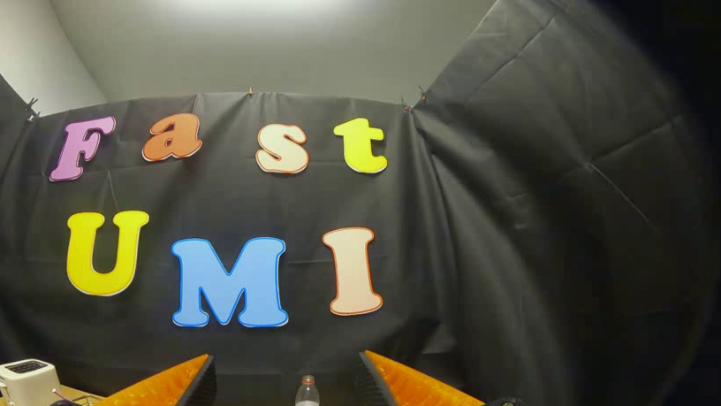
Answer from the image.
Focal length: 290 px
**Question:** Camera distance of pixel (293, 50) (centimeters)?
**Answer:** 207.1 centimeters

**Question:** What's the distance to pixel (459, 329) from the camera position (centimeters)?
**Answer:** 75.3 centimeters

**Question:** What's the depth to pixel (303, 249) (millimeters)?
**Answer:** 809 millimeters

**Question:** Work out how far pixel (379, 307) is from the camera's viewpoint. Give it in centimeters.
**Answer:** 80.7 centimeters

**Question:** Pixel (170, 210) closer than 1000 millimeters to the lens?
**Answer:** yep

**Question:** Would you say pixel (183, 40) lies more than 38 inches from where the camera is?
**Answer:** yep

